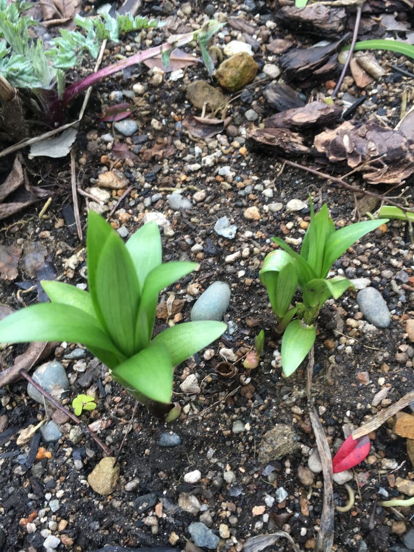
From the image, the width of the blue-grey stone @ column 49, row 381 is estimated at 2.2 cm.
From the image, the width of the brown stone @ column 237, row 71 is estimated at 2.3 cm.
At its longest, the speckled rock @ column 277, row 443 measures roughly 2.5 cm.
